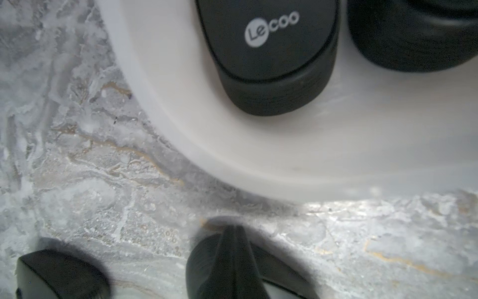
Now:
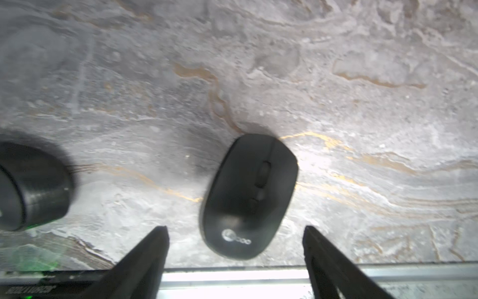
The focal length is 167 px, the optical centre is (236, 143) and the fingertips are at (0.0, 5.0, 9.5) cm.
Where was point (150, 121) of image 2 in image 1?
[177, 259]
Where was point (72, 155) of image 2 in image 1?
[111, 271]
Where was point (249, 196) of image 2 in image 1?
out of view
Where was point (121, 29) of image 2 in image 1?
[158, 188]
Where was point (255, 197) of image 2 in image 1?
out of view
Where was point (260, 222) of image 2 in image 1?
out of view
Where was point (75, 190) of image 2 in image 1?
[111, 297]
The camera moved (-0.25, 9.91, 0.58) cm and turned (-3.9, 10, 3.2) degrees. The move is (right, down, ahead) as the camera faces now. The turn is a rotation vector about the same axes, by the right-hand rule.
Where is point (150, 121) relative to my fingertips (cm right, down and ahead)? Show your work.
Match in image 1: (177, 259)
Lens distortion: small
With the camera's turn undone = (177, 259) rotated by (3.9, -10, -3.2) degrees = (152, 255)
Shift in y = 255 - 121 = 134 px
Pixels from centre = 255 - 143 = 112 px
Depth = (focal length * move down - pixels from centre * move ahead) / shift = (167 * 9.91 - 112 * 0.58) / 134 = (1654.97 - 64.96) / 134 = 1590.01 / 134 = 11.9 cm
Right of the camera: about -6.1 cm
Down from the camera: about -1.4 cm
From the fingertips = (right, down, depth) - fingertips = (-6.1, -1.4, 11.9) - (0.0, 5.0, 9.5) = (-6.1, -6.4, 2.4) cm
Between the fingers? no
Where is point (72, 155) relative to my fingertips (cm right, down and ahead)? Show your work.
Match in image 1: (111, 271)
Lens distortion: small
With the camera's turn undone = (111, 271) rotated by (3.9, -10, -3.2) degrees = (76, 280)
Shift in y = 280 - 155 = 125 px
Pixels from centre = 280 - 143 = 137 px
Depth = (focal length * move down - pixels from centre * move ahead) / shift = (167 * 9.91 - 137 * 0.58) / 125 = (1654.97 - 79.46) / 125 = 1575.51 / 125 = 12.6 cm
Right of the camera = (x - centre x) * depth / focal length = (72 - 236) * 12.6 / 167 = -12.4 cm
Down from the camera = (y - centre y) * depth / focal length = (155 - 143) * 12.6 / 167 = 0.9 cm
From the fingertips = (right, down, depth) - fingertips = (-12.4, 0.9, 12.6) - (0.0, 5.0, 9.5) = (-12.4, -4.1, 3.1) cm
Between the fingers? no
